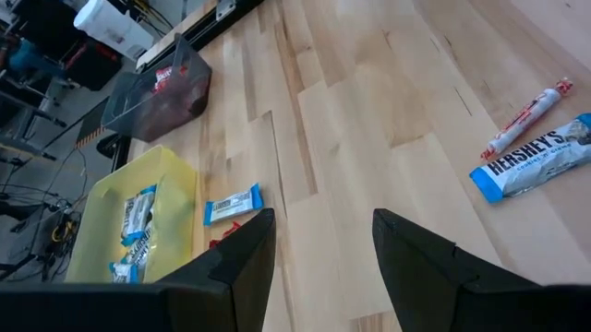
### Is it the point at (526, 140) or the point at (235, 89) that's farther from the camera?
point at (235, 89)

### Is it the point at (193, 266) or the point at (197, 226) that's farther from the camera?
point at (197, 226)

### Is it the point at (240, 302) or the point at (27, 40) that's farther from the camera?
point at (27, 40)

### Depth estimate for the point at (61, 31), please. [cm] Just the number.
339.8

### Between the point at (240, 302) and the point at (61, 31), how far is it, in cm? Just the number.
458.5

